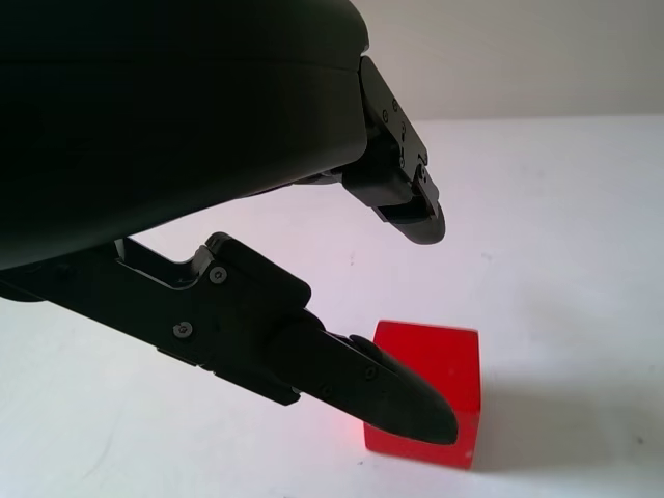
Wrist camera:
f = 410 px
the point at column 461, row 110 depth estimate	55.9 centimetres
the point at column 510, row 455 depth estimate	21.3 centimetres
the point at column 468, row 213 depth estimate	37.8 centimetres
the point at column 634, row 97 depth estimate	49.5 centimetres
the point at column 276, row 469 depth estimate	22.0 centimetres
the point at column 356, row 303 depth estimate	30.6 centimetres
